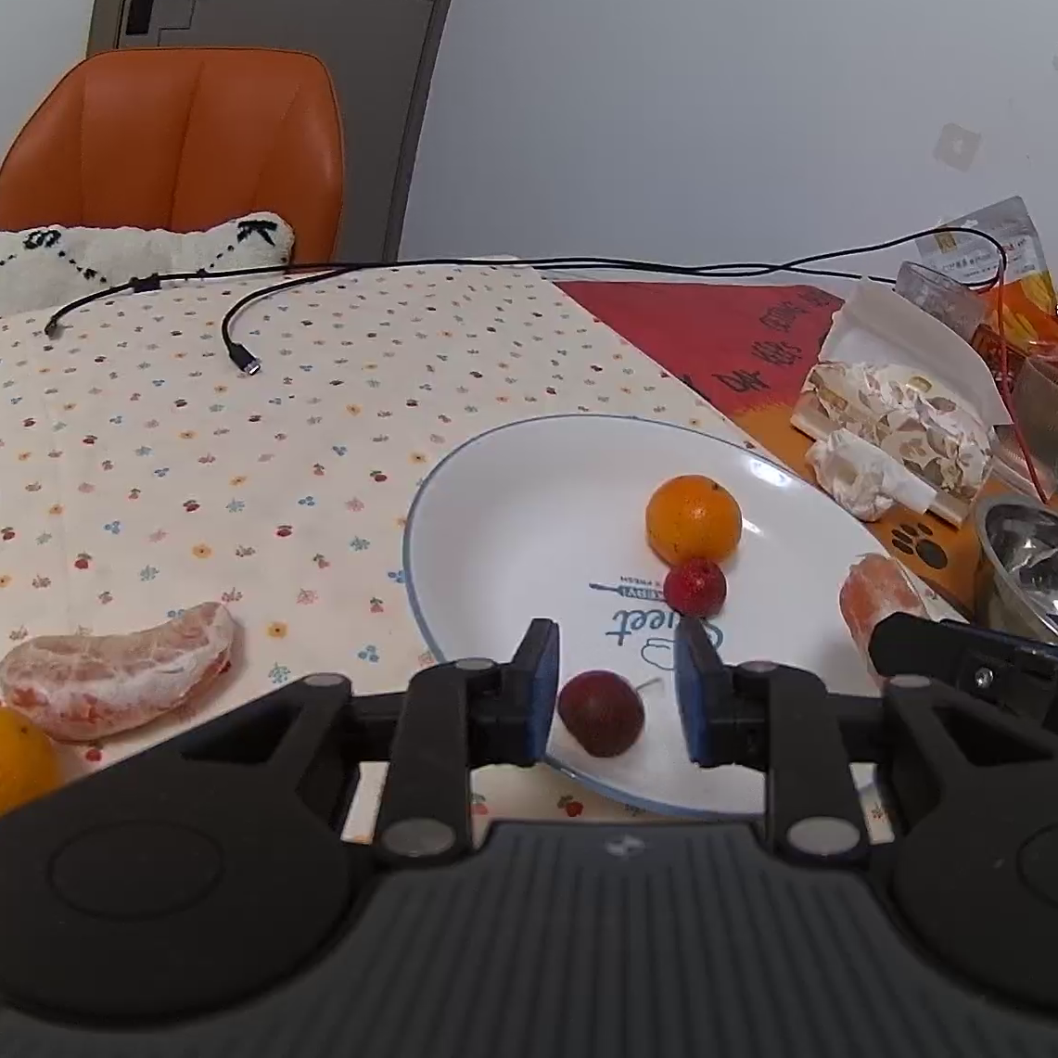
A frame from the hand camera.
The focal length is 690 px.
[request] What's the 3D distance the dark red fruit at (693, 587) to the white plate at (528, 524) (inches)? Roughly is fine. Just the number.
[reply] 3
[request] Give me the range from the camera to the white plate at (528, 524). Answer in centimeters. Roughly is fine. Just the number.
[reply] 28
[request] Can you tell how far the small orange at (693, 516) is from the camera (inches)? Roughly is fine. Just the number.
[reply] 11
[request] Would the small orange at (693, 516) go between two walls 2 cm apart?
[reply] No.
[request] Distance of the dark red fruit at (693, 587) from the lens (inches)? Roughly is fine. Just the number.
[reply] 11
